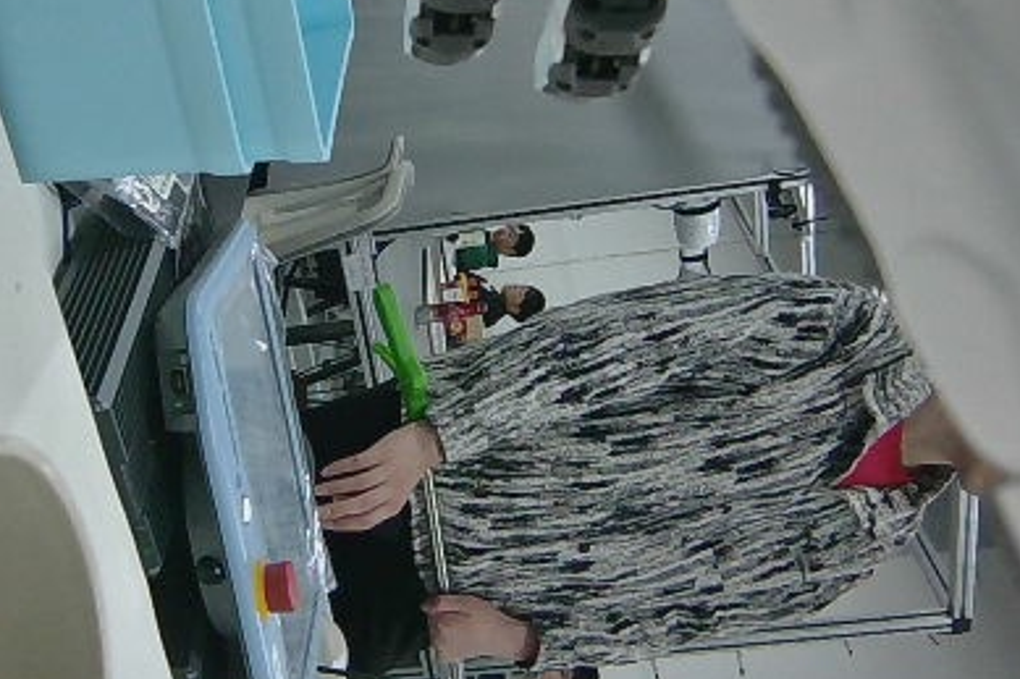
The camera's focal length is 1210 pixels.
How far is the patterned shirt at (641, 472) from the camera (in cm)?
150.0
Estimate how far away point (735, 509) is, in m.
1.531
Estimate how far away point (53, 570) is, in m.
0.213
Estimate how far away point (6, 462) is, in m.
0.190
